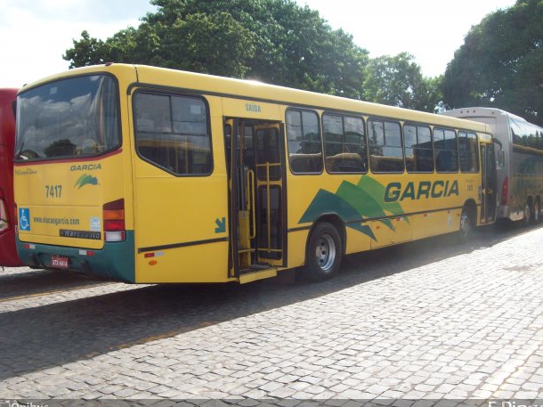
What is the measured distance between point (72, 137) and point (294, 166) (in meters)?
3.44

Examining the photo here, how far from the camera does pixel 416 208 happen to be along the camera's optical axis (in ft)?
39.5

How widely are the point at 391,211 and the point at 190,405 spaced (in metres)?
7.70

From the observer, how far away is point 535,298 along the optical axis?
7.55 m

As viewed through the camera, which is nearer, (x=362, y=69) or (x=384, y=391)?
(x=384, y=391)

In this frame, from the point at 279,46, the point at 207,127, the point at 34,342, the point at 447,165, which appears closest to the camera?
the point at 34,342

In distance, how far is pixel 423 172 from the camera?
40.4ft

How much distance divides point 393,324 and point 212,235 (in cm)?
256

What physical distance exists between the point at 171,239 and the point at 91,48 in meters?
20.8

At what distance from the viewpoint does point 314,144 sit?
9.15 meters

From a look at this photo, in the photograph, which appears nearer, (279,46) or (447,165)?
(447,165)

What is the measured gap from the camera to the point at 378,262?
1164 centimetres

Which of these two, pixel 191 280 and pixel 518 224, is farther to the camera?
pixel 518 224

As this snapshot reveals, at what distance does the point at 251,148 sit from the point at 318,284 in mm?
2557

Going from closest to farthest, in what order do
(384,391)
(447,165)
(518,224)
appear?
(384,391)
(447,165)
(518,224)

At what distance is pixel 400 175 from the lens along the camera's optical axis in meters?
11.4

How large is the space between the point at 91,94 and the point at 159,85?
82 centimetres

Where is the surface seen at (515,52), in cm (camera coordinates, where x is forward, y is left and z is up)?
(3380, -1516, 933)

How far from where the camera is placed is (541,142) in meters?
21.3

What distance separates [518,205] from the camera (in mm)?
18182

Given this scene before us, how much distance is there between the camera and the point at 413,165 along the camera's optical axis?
12.0m

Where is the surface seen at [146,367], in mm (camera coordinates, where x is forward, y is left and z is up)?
(5065, 1172, -1535)

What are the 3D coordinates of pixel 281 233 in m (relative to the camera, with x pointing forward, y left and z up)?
(8.41, -0.16, -0.47)
